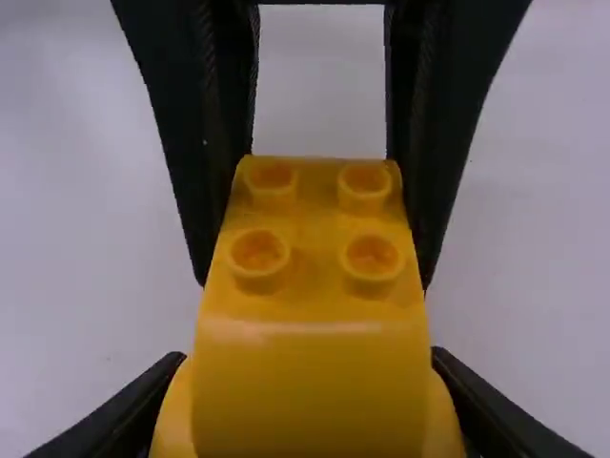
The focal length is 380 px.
[request] How far is the spot at pixel 333,33 from the spot at pixel 27,411?
(A) 0.267m
(B) 0.839m
(C) 0.151m
(D) 0.473m
[reply] A
[request] What's the distance to the spot at pixel 525,382 from the camera position?
(A) 0.053m
(B) 0.106m
[reply] B
[request] distance from camera to the spot at pixel 27,411?
(A) 0.099m
(B) 0.200m
[reply] A
[request] What depth does the camera see the spot at pixel 396,140 at?
(A) 0.041m
(B) 0.009m
(C) 0.088m
(D) 0.019m
[reply] C
